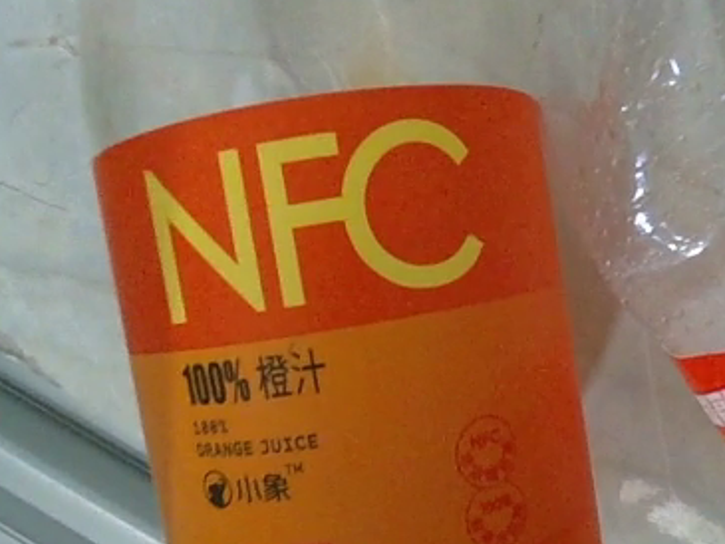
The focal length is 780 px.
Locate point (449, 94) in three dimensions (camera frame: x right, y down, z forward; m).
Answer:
(0.009, -0.019, 0.083)

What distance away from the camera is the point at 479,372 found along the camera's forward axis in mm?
83

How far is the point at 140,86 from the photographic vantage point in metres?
0.15

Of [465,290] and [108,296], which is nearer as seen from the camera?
[465,290]

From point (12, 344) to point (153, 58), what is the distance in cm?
6.6

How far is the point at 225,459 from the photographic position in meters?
0.08

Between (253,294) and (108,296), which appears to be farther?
(108,296)

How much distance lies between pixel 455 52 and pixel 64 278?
0.288 ft

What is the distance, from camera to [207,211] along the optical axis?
82 mm

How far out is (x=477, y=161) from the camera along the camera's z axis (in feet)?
0.28

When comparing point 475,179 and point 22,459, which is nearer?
point 475,179

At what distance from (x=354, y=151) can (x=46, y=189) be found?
0.323 ft

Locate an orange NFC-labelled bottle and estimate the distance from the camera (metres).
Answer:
(368, 435), 0.081 metres

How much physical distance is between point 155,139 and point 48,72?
82 millimetres

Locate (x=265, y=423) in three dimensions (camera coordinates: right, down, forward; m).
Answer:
(-0.010, 0.016, 0.082)

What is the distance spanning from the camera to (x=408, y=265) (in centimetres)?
8.1

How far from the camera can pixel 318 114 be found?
0.260ft

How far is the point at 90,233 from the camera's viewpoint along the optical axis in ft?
0.51
